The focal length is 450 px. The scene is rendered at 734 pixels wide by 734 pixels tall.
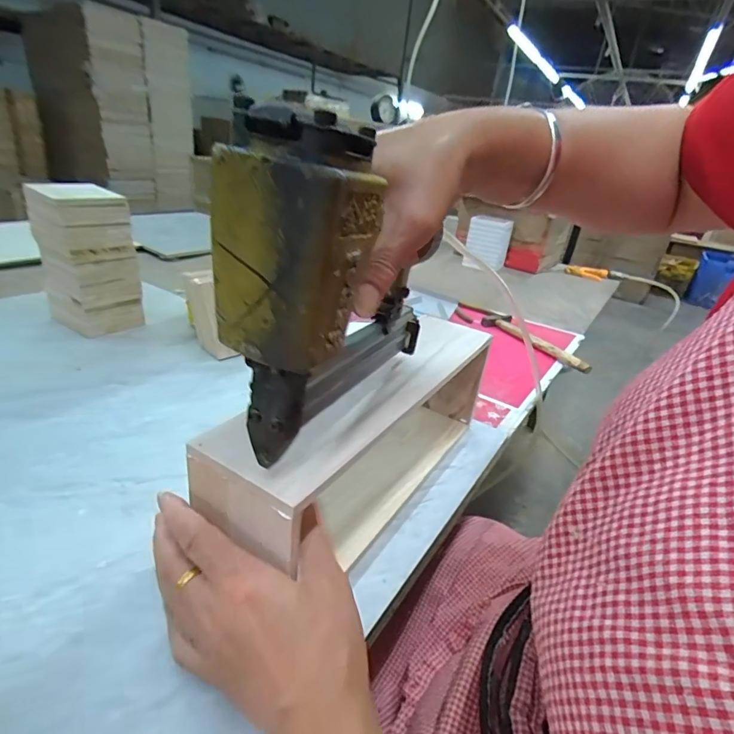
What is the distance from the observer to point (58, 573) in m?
0.33

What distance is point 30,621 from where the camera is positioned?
29.4 centimetres

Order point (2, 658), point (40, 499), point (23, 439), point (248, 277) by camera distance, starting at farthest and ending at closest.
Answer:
point (23, 439)
point (40, 499)
point (2, 658)
point (248, 277)

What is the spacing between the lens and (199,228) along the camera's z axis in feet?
4.78

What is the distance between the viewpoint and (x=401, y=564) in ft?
1.21

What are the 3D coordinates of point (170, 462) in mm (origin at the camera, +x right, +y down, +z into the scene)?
(-195, 95, 444)

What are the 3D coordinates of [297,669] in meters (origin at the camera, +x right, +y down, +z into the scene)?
(-0.034, 0.148, 0.219)

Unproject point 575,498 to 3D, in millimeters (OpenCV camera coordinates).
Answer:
(90, 57, 193)

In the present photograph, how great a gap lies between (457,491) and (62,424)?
1.399 feet

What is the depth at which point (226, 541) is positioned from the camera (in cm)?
25.6

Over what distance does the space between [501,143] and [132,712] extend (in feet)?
1.30

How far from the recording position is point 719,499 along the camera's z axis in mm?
145

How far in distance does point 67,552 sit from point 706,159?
532 mm

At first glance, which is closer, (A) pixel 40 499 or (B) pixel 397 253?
(B) pixel 397 253

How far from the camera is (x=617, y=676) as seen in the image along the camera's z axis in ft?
0.43

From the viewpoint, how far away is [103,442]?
459 millimetres

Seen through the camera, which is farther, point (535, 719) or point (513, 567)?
point (513, 567)

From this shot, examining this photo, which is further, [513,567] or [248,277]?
[513,567]

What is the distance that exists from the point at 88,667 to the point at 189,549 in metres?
0.11

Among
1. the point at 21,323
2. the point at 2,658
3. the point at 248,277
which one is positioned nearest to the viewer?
the point at 248,277

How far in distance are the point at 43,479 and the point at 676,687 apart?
0.47 metres

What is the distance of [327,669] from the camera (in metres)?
0.22
